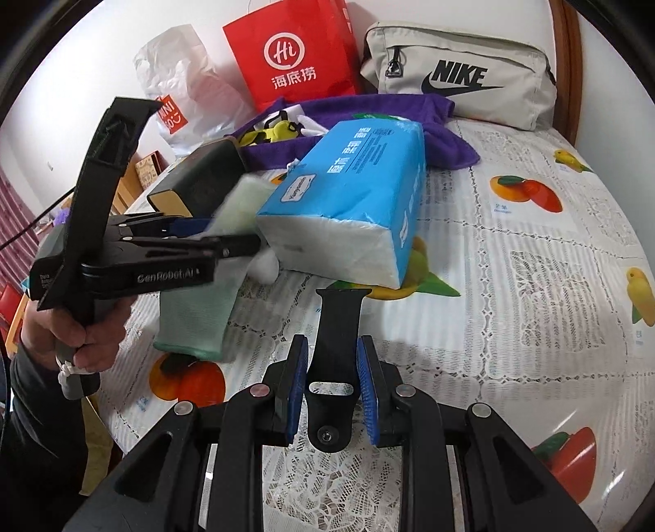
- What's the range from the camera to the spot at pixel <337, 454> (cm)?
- 10.4 centimetres
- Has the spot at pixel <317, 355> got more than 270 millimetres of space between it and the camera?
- no
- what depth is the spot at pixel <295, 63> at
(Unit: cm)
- 34.8 centimetres
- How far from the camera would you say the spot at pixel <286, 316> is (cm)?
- 16.3 centimetres
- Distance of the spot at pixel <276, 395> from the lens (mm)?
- 76 millimetres
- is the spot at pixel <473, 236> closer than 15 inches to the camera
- yes
